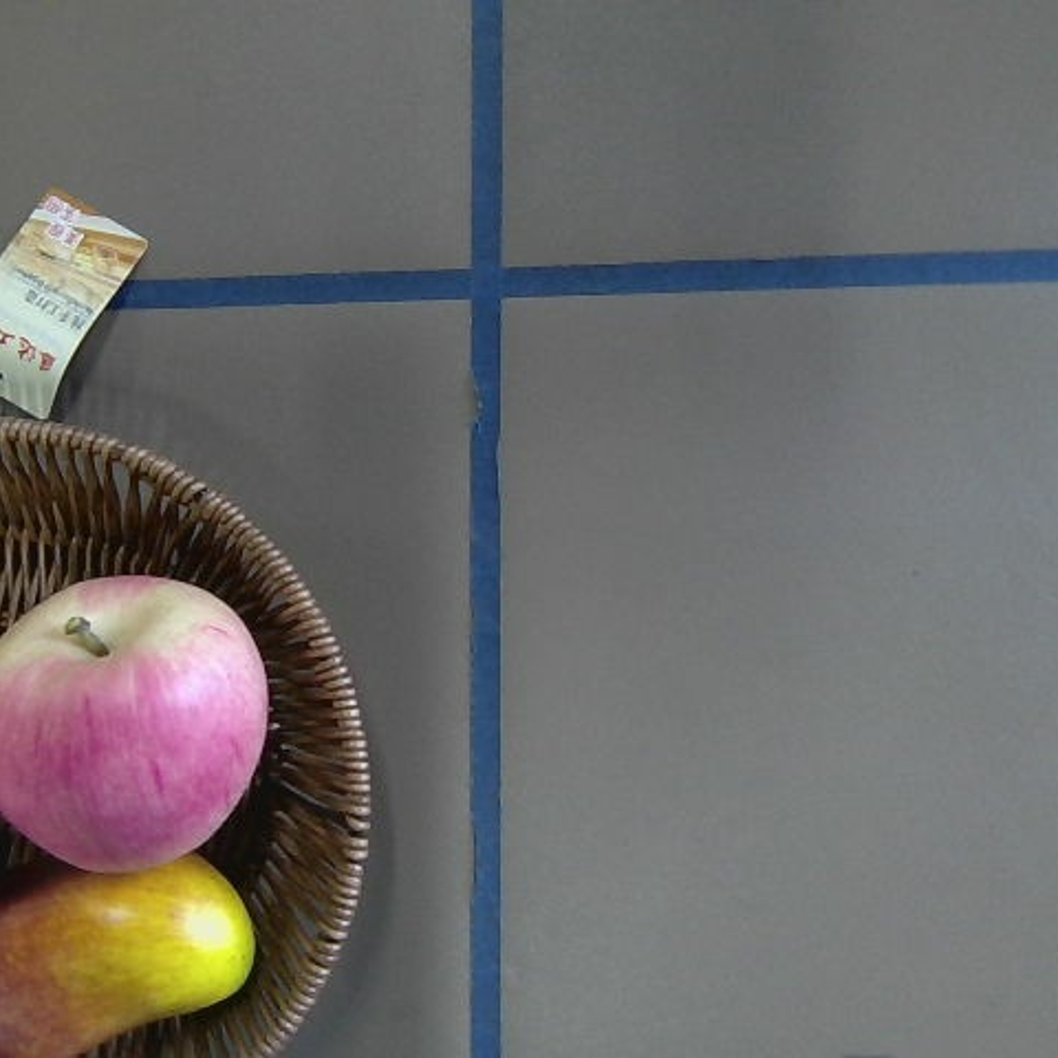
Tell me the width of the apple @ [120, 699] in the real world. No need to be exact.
8 centimetres
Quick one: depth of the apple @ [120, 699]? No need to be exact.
26 centimetres
